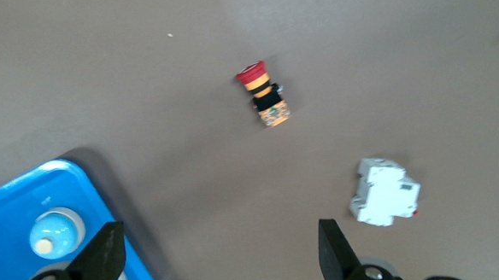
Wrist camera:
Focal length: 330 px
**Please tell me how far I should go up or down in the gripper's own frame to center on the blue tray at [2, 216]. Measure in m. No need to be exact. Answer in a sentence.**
The gripper's vertical error to the blue tray at [2, 216], expressed in its own frame, is 0.12 m down.

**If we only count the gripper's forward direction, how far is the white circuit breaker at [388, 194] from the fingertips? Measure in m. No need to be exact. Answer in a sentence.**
Along the gripper's pointing direction, the white circuit breaker at [388, 194] lies ahead of the fingertips by 0.24 m.

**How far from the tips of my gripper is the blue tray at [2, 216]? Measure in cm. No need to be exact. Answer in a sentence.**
Distance from the claw tips to the blue tray at [2, 216] is estimated at 43 cm.

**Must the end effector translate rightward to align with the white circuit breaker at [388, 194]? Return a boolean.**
true

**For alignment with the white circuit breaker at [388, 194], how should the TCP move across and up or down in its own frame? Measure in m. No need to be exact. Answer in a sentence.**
The sideways and vertical offset from the gripper's axis to the white circuit breaker at [388, 194] is 0.20 m right and 0.08 m down.

